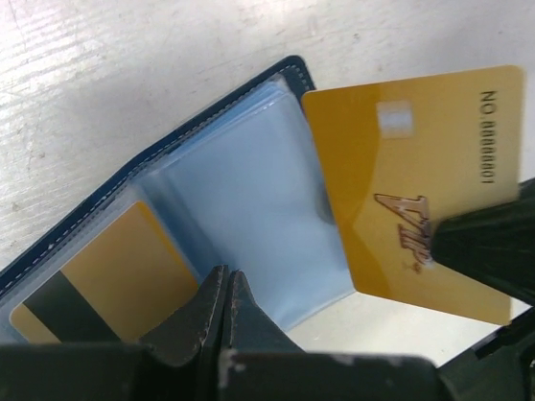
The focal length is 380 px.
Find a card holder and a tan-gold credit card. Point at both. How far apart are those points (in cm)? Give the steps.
Card holder: at (231, 186), depth ≈ 14.8 cm
Tan-gold credit card: at (417, 153), depth ≈ 9.9 cm
Offset across the image ≈ 5.0 cm
Depth offset = 14.8 − 9.9 = 4.9 cm
Total distance = √(offset across the image² + depth offset²) = √(5.0² + 4.9²) = 7.0 cm
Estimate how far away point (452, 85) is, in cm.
8.4
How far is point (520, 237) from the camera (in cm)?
8.9
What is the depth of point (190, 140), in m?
0.139
